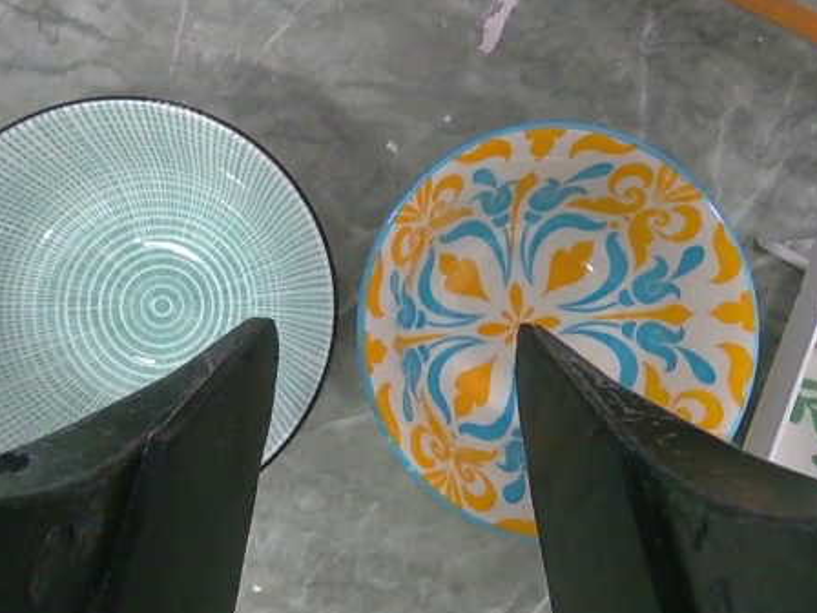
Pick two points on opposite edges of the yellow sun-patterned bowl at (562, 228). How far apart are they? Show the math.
Real size ≈ 11.8 cm
Edge pixels: (372, 403), (727, 227)
Size in the image = √((727 - 372)² + (403 - 227)²) = 396 px
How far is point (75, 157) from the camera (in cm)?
19.0
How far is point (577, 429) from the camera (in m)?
0.099
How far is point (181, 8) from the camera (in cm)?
24.9
